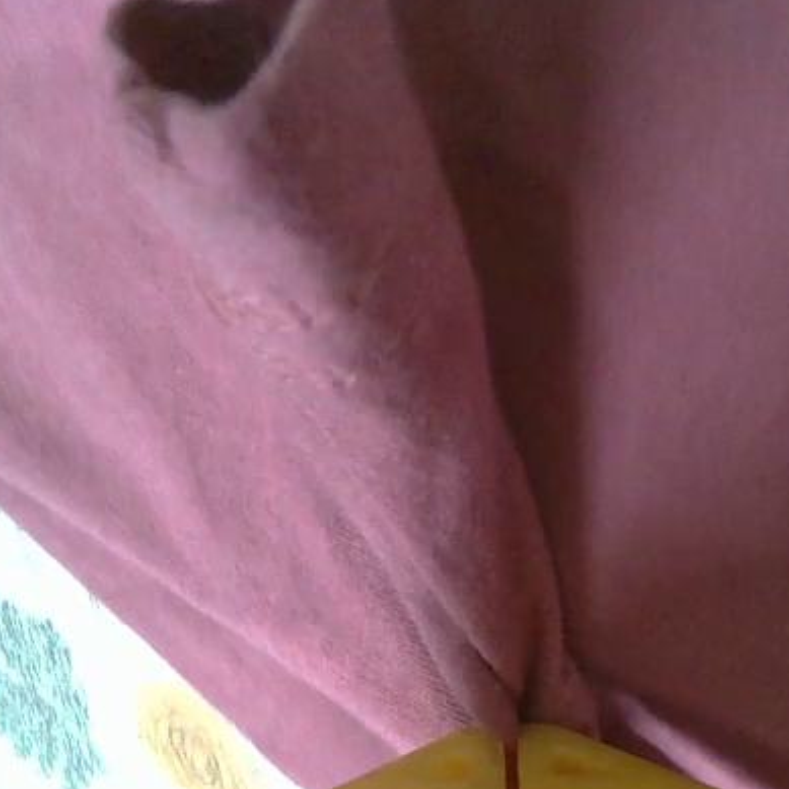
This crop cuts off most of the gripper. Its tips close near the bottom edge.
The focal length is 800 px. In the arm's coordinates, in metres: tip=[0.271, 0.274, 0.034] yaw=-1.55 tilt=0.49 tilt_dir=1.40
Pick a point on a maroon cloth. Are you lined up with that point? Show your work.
Maroon cloth: at (775, 250)
Spot straight below the gripper: (554, 703)
Gap right in the picture: about 0.021 m
Gap up in the picture: about 0.058 m
Picture right, in the arm's axes = (cos(yaw), sin(yaw)) = (cos(-1.55), sin(-1.55)) = (0.021, -1.000)
Picture up, in the arm's axes = (-sin(yaw), cos(yaw)) = (1.000, 0.021)
Move = gap right * picture right + gap up * picture up = 0.021 * (0.021, -1.000) + 0.058 * (1.000, 0.021) = (0.058, -0.020) m
Goal = tip + move = (0.271, 0.274) + (0.058, -0.020) = (0.329, 0.254) m
Distance to move = sqrt(0.058^2 + (-0.020)^2) = 0.061 m
Lined up (within 0.02 m)? 0.061 >= 0.02, so no
